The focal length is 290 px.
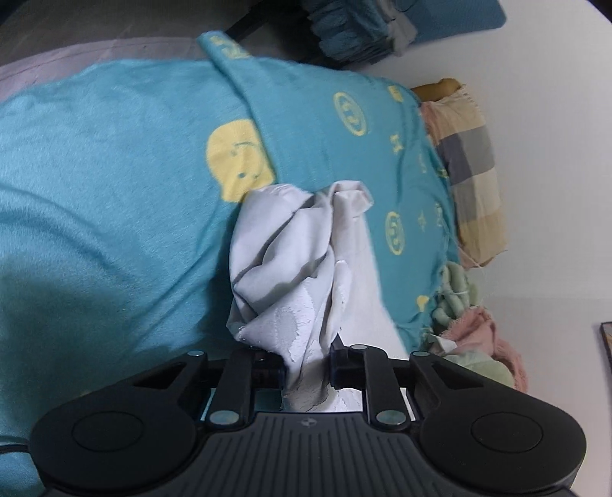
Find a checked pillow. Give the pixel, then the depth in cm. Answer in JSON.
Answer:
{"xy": [470, 168], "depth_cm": 86.5}

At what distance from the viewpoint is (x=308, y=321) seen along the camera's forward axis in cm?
11.4

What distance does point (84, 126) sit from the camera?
11.1 centimetres

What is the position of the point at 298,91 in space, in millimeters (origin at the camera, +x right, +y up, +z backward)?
(-12, 200, -282)

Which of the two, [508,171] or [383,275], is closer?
[383,275]

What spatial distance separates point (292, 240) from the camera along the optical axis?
0.477 ft

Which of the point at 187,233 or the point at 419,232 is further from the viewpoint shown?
the point at 419,232

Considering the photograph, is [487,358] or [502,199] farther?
[502,199]

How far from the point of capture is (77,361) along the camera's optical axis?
0.100 m

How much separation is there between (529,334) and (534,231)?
0.491 metres

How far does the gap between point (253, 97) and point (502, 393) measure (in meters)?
0.260

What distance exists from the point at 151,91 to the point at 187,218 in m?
0.101

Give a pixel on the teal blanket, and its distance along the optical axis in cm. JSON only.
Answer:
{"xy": [114, 172], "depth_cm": 12.6}

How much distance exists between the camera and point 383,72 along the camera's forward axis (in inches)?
40.47

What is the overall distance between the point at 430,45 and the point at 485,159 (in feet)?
1.862

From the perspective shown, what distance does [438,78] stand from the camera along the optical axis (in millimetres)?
935

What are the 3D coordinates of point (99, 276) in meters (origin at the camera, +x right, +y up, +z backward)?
(-0.106, -0.005, -0.116)

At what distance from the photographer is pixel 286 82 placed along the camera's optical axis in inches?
10.72

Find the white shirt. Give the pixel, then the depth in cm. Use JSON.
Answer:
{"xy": [290, 260], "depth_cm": 14.1}

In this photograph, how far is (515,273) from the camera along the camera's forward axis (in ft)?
3.951
